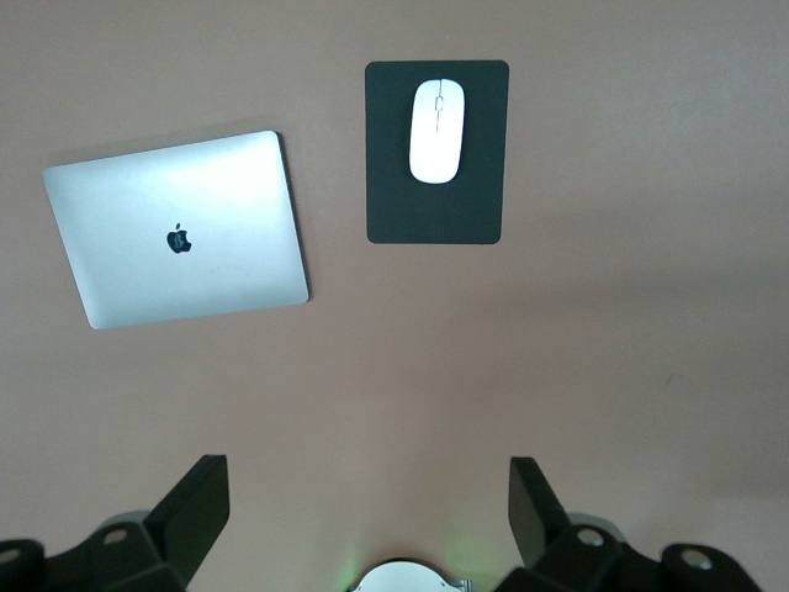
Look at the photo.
Q: Which way, left or right in the image, would the mouse be shoved if the silver laptop were pushed straight into it?
A: right
Q: Supposing the image were spun a quarter turn four times, would the mouse lie to the left or right of the silver laptop?
A: right
Q: If y grows downward from the top of the photo, does the mouse have a bigger y than the silver laptop?
A: no
Q: When carrying the mouse past obstacles, does the arm need less clearance than with the silver laptop?
A: yes
Q: If this photo were flipped upside down, would the silver laptop appear below the mouse?
A: no
